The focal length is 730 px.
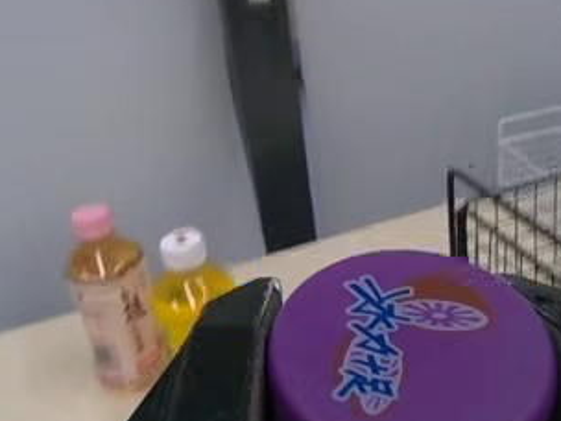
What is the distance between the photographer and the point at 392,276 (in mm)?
86

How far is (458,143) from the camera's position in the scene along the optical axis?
2.693ft

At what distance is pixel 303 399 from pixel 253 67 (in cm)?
65.7

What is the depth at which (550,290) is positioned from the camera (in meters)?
0.086

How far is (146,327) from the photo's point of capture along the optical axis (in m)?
0.564

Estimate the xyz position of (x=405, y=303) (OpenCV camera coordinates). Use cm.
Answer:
(1.4, 1.1, 8.1)

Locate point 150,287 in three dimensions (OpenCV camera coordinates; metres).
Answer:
(-0.099, 0.059, 0.565)

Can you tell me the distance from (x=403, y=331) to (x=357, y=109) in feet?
2.323

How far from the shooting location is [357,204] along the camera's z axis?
2.681 ft

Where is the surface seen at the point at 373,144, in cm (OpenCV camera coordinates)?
(10.3, -7.1, 79.5)

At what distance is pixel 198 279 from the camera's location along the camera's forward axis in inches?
19.49

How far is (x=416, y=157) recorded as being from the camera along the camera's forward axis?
816mm

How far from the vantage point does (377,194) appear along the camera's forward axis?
32.30 inches

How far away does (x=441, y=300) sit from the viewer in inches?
3.20

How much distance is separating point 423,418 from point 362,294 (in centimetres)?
1.9

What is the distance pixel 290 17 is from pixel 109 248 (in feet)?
0.988

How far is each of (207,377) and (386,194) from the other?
76.6cm
